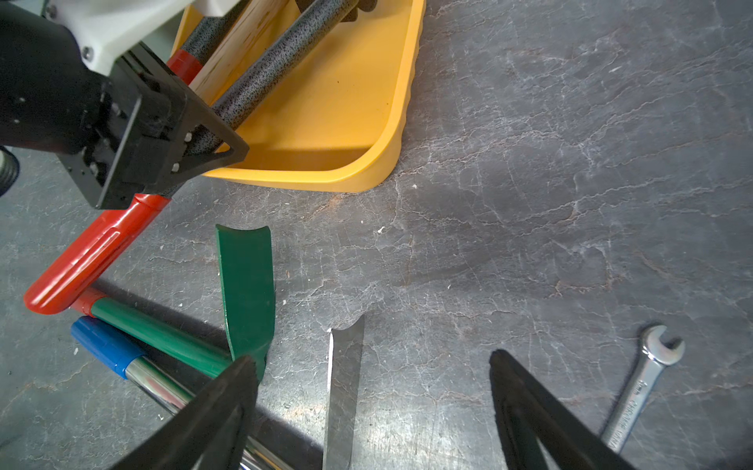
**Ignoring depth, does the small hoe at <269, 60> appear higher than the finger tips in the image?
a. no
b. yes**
b

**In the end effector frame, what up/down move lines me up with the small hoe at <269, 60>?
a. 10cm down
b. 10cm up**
b

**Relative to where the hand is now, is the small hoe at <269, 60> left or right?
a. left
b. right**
a

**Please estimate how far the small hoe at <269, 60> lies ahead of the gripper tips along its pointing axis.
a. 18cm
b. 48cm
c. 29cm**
a

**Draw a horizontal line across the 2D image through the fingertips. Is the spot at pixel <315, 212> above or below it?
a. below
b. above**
b

